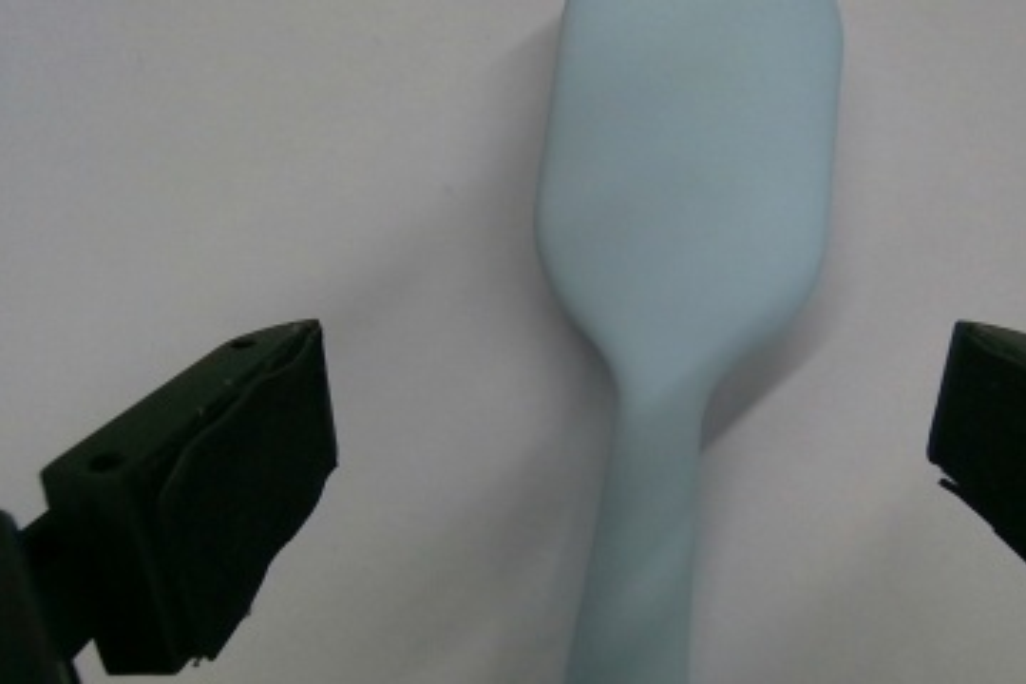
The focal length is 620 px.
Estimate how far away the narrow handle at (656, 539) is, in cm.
14.2
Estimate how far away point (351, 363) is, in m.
0.172
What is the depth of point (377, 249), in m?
0.180
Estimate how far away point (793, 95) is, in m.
0.151
